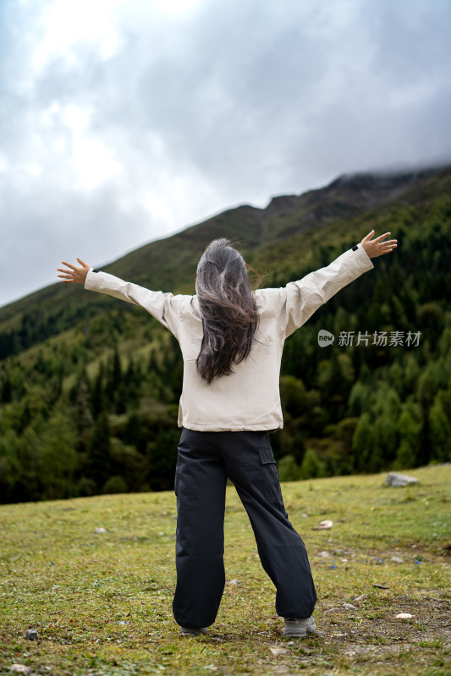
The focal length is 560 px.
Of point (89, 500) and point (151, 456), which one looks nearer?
point (89, 500)

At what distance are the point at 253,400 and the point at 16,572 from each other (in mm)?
4116

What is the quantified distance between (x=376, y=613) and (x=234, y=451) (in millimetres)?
2083

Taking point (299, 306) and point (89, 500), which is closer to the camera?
point (299, 306)

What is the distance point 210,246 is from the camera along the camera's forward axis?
14.1 feet

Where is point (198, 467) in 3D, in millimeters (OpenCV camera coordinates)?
(-189, 904, 3922)

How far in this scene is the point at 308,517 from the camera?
10.1m

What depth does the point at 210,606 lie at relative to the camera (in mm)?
3822

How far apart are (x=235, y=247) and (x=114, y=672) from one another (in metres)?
3.03

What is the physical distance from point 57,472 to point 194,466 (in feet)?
207

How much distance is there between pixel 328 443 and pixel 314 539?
72571 millimetres

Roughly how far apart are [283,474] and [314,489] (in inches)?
1749

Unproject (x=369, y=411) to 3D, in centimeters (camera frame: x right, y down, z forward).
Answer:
(1970, 1014, 7712)

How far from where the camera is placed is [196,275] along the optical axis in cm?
427

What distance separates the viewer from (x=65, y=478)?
205ft

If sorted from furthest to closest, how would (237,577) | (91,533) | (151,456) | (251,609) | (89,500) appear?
(151,456), (89,500), (91,533), (237,577), (251,609)

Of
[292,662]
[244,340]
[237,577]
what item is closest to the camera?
[292,662]

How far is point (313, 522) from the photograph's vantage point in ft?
31.7

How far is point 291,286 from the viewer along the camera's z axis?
13.7ft

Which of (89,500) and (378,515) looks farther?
(89,500)

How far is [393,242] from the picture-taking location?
172 inches

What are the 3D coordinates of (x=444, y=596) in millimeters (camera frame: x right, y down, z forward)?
(2094, 2471, 5383)

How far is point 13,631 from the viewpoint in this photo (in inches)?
150
